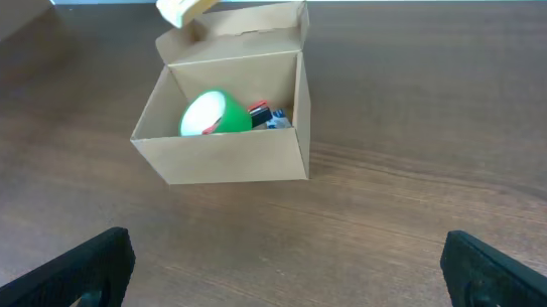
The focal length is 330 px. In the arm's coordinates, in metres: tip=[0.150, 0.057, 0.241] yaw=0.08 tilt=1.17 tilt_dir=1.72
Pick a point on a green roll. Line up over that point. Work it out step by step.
Green roll: pixel (214, 109)
Spot straight below the gripper: below the image
Gap right in the image: about -0.130 m
Gap up in the image: about 0.258 m
Image right, in the arm's axes = (cos(yaw), sin(yaw)) = (cos(0.08), sin(0.08)) = (0.997, 0.080)
Image up, in the arm's axes = (-sin(yaw), cos(yaw)) = (-0.080, 0.997)
Move = gap right * image right + gap up * image up = -0.130 * (0.997, 0.080) + 0.258 * (-0.080, 0.997) = (-0.150, 0.247) m
New position = tip + move = (0.150, 0.057) + (-0.150, 0.247) = (0.000, 0.304) m
Length of the move = sqrt((-0.150)^2 + 0.247^2) = 0.289 m
Lined up already (within 0.02 m)? 0.289 >= 0.02, so no
